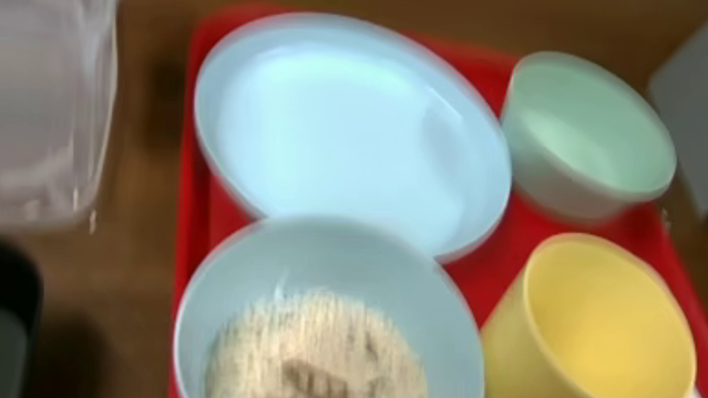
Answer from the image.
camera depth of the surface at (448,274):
12 in
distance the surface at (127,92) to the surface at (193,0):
4 in
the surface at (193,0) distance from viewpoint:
16 in
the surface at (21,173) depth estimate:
11 in
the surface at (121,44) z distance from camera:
14 in
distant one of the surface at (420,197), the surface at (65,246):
the surface at (420,197)
